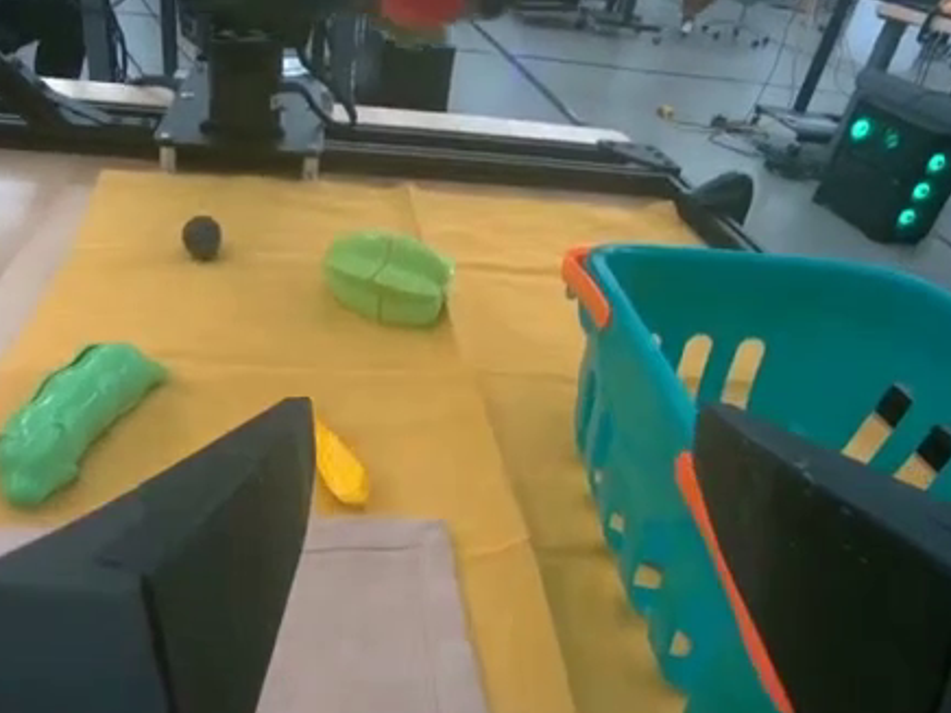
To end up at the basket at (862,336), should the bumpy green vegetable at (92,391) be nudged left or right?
right

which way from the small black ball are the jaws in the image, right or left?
right

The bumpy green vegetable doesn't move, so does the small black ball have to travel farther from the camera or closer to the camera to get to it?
closer

